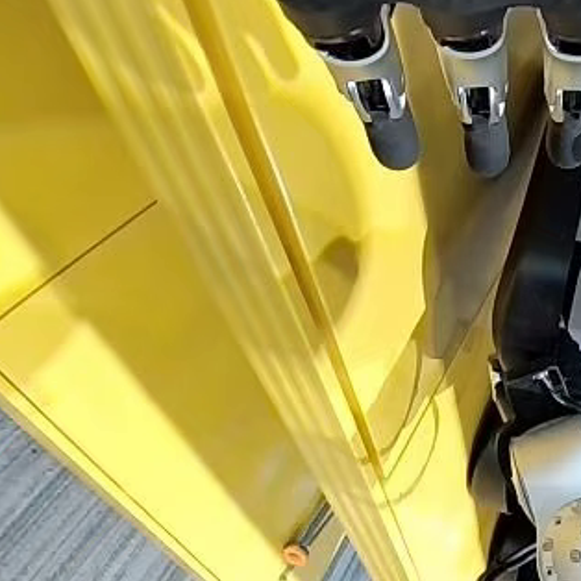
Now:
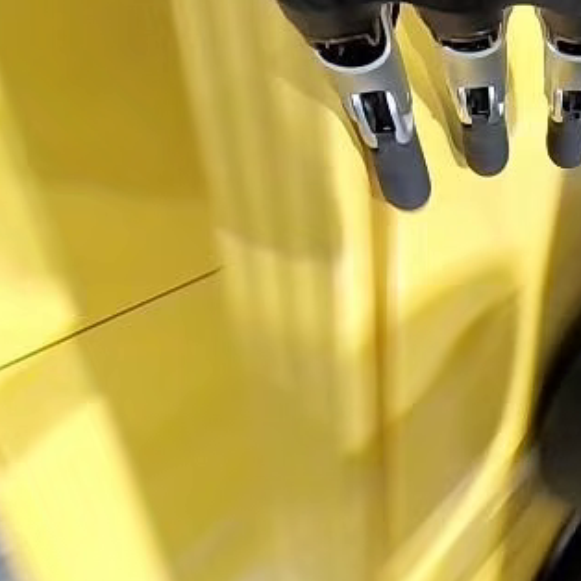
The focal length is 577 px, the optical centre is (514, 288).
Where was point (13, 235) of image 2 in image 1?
out of view
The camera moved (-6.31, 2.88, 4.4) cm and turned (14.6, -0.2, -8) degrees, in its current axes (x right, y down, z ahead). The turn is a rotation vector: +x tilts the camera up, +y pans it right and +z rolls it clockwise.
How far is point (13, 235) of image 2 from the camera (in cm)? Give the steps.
In image 1: out of view, so can't triangulate
Depth ≈ 42.2 cm
